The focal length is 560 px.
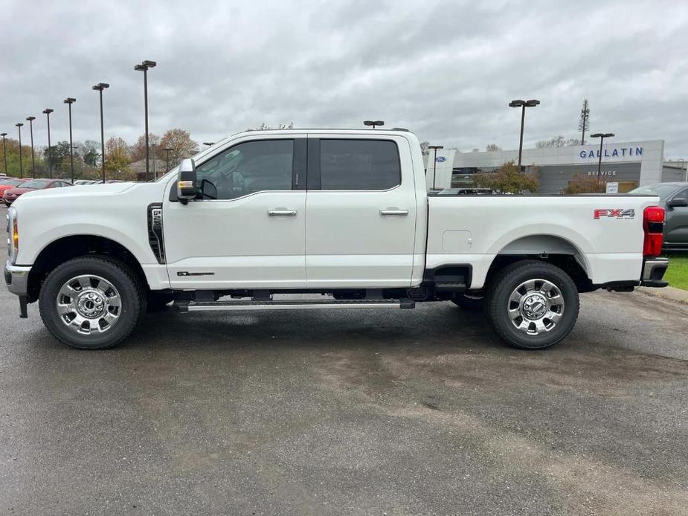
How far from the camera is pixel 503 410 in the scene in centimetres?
418

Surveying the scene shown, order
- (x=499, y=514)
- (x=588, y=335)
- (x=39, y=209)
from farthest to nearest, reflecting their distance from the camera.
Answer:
(x=588, y=335)
(x=39, y=209)
(x=499, y=514)

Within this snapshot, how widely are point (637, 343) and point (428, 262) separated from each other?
8.51 feet

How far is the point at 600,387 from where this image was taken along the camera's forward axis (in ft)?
15.4

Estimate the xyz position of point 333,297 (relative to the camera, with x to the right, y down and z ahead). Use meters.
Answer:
(-0.11, 0.44, 6.09)

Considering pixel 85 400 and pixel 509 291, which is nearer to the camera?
pixel 85 400

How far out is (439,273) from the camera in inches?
219

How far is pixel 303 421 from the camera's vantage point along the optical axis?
392 centimetres

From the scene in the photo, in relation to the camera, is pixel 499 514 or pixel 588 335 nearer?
pixel 499 514

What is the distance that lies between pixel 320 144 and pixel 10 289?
325cm

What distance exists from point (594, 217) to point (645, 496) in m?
3.06

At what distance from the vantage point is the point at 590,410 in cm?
420

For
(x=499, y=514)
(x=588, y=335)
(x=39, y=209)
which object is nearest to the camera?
(x=499, y=514)

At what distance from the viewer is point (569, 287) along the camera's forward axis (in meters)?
5.56

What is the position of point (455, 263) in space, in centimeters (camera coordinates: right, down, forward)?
(110, 5, 547)

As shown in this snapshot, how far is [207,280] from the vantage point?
534 centimetres

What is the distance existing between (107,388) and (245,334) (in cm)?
186

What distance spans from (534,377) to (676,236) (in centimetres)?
858

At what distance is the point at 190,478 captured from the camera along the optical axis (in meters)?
3.17

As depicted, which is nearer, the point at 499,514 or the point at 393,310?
the point at 499,514

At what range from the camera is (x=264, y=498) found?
2984mm

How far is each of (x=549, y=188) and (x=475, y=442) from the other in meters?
61.2

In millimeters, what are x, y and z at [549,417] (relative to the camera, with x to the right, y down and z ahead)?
(1498, 1164, 4055)
